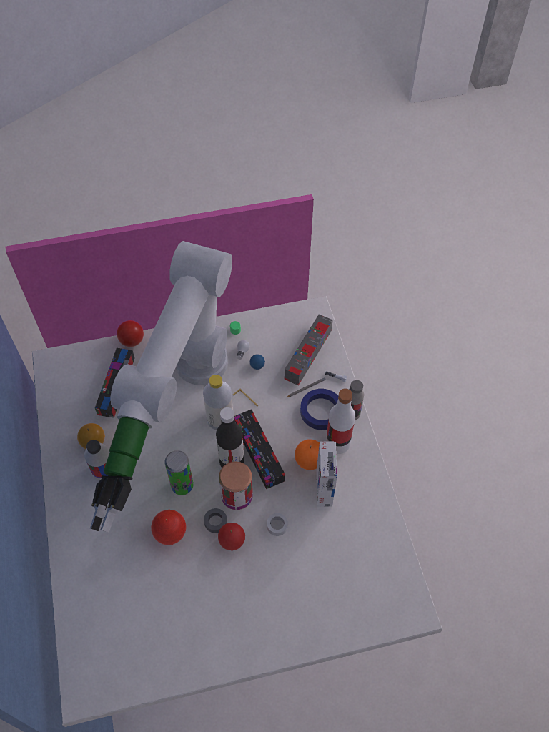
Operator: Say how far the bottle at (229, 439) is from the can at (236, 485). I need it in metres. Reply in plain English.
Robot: approx 0.10 meters
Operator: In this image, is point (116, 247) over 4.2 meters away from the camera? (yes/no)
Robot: No
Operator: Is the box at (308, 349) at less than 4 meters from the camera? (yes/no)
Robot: Yes
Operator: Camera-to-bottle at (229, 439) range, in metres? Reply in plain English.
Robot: About 1.71 meters.
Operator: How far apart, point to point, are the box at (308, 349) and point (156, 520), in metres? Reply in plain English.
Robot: It's about 0.58 meters.
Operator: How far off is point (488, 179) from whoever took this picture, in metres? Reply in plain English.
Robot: That's 3.65 meters.
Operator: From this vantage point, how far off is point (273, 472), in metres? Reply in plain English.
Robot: Estimated at 1.80 meters.
